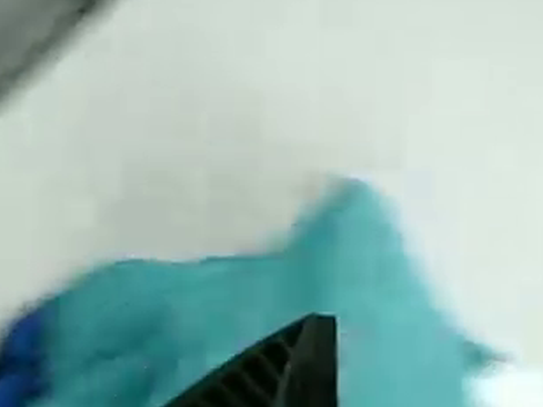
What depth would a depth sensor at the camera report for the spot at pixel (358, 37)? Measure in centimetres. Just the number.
44.3
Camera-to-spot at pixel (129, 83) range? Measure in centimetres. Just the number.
46.5
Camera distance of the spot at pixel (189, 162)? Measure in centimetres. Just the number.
42.8
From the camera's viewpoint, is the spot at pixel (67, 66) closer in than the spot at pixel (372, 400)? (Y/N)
N
